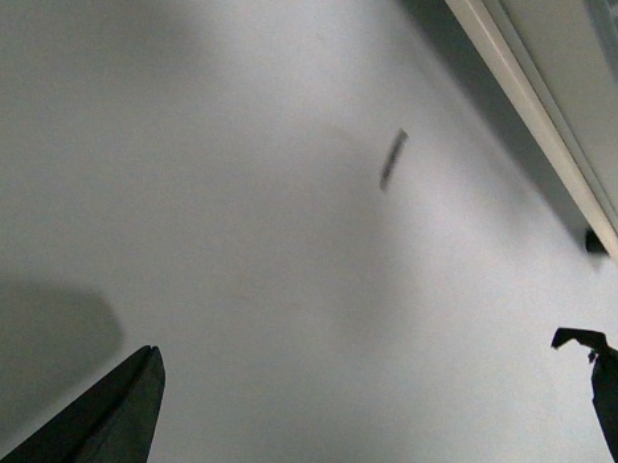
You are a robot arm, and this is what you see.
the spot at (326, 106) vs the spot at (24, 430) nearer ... spot at (24, 430)
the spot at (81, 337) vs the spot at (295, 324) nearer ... spot at (81, 337)
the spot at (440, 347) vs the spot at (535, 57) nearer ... spot at (535, 57)
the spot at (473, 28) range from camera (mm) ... 140
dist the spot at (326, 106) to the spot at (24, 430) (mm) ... 100
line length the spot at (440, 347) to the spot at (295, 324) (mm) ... 75
